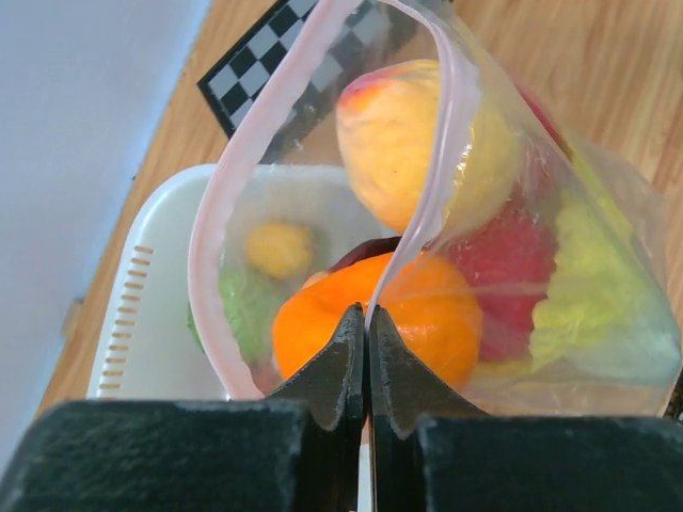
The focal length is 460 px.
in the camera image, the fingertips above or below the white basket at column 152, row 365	above
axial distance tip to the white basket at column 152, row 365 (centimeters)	12.3
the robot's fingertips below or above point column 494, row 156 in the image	below
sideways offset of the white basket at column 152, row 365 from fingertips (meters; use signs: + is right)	-0.217
